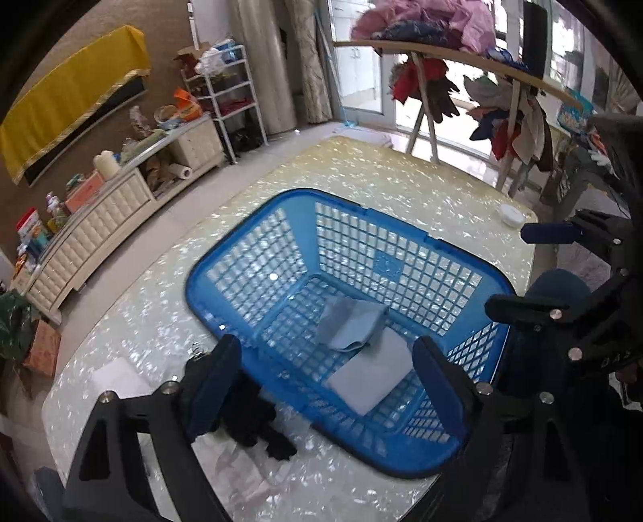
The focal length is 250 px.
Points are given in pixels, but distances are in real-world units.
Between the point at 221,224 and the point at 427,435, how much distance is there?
48.2cm

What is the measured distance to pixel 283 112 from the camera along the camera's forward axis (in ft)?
5.21

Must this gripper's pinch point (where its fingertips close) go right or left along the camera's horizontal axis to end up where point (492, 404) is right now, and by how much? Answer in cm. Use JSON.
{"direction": "right", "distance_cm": 5.5}

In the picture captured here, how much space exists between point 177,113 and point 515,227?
1.77 meters

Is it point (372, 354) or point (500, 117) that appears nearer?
point (372, 354)

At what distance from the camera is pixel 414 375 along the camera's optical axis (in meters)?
0.25

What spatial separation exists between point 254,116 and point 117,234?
1275mm

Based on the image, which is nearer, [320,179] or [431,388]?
[431,388]

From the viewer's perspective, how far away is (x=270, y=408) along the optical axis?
218 millimetres

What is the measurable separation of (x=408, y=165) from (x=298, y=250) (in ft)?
1.22

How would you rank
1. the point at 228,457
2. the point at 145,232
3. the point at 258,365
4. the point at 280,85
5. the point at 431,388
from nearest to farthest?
the point at 431,388 < the point at 258,365 < the point at 228,457 < the point at 145,232 < the point at 280,85

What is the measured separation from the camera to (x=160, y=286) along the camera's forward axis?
0.39m

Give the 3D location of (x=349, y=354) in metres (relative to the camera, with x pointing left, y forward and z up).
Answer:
(-0.030, 0.275, -0.100)

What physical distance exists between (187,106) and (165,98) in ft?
0.98

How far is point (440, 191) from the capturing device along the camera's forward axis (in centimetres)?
44.6

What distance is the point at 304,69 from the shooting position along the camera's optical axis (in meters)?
1.41

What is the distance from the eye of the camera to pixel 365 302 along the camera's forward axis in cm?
29.9

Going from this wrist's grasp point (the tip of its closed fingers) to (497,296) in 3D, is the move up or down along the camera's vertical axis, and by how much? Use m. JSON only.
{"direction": "up", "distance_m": 0.019}

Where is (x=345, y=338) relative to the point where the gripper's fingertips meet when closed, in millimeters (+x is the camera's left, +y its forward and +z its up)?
(-24, 144, -45)

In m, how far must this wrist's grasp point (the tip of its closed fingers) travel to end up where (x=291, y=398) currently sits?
0.05

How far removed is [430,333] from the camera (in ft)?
0.89

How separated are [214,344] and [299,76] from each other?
2.02m

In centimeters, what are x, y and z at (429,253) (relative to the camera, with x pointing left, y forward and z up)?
(-9.5, 20.8, 1.4)

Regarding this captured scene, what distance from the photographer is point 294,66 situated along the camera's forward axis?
4.695 feet

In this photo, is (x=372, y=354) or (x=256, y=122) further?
(x=256, y=122)

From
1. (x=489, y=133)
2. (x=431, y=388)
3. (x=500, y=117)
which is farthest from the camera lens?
(x=489, y=133)

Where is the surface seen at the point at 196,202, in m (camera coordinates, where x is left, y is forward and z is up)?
(0.766, 1.302, 0.396)
